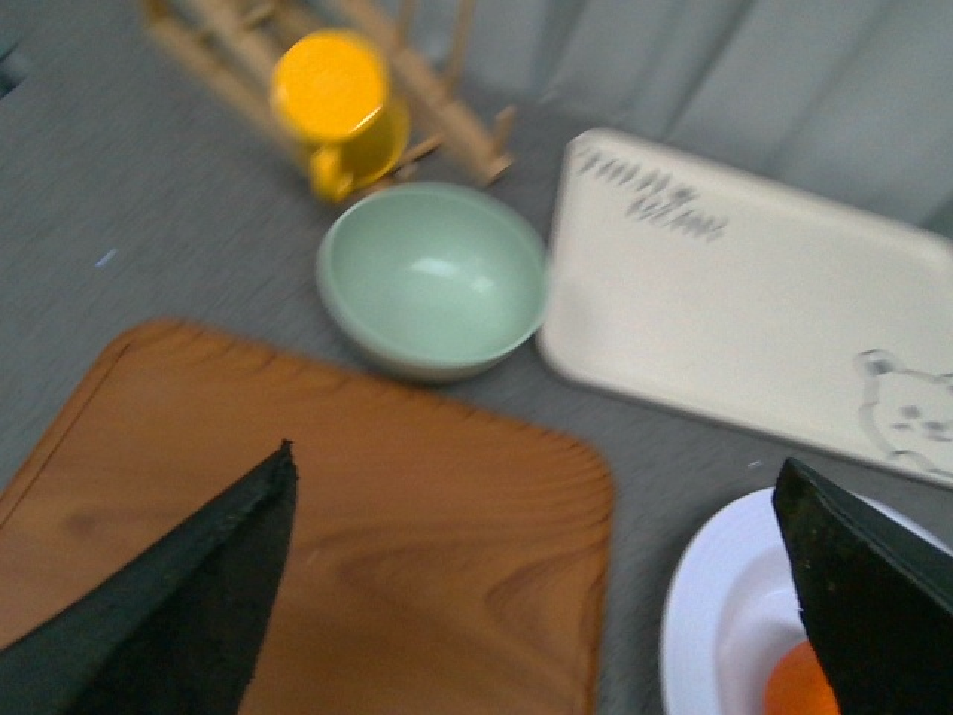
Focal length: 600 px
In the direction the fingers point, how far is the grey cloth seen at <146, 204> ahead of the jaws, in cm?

33.4 centimeters.

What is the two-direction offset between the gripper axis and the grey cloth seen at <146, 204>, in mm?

Left by 239 millimeters, down by 41 millimeters.

